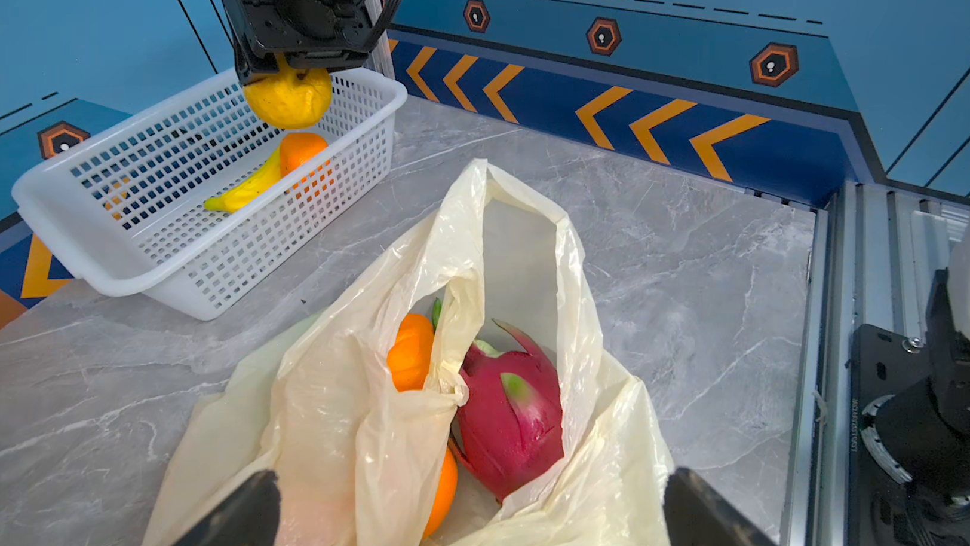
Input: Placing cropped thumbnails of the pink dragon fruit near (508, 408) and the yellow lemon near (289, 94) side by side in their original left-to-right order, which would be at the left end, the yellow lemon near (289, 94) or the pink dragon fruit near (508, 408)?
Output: The yellow lemon
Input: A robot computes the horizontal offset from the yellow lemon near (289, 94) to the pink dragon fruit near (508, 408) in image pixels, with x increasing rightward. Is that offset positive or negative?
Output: Positive
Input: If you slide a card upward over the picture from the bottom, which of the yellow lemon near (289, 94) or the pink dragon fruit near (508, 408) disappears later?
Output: The yellow lemon
